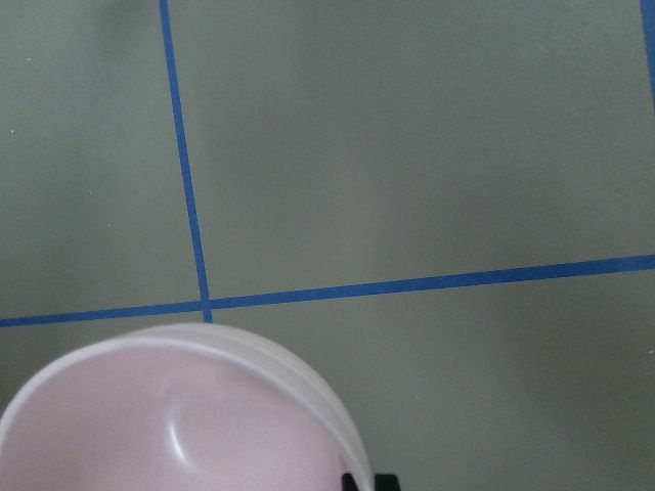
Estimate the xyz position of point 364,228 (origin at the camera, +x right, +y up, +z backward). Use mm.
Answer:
(33, 14, -402)

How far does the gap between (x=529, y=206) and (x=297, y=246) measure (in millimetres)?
194

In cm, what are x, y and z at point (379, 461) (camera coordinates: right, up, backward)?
(4.5, -18.5, -40.5)

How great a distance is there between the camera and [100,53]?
0.502 meters

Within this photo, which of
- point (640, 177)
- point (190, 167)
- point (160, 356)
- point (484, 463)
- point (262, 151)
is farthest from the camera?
point (190, 167)

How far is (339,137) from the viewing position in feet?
1.334

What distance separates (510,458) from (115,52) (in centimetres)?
53.2

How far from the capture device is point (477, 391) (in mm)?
373

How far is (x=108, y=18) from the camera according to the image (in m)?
0.496

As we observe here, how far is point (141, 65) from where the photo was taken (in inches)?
18.99

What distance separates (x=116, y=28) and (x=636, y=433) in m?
0.588

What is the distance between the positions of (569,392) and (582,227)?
12.1 cm

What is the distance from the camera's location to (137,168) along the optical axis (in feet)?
1.607

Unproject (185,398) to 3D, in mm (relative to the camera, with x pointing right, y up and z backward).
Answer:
(-58, -64, -196)

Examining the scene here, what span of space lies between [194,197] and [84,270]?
16.7cm

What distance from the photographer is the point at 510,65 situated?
0.354 metres

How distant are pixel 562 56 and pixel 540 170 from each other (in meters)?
0.082

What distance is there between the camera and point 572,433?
34.9 centimetres

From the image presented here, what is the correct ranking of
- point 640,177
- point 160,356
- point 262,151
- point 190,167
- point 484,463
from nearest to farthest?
point 160,356, point 640,177, point 484,463, point 262,151, point 190,167

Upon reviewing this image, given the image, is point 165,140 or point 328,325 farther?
point 165,140

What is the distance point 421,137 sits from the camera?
381mm

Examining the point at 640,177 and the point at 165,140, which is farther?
the point at 165,140
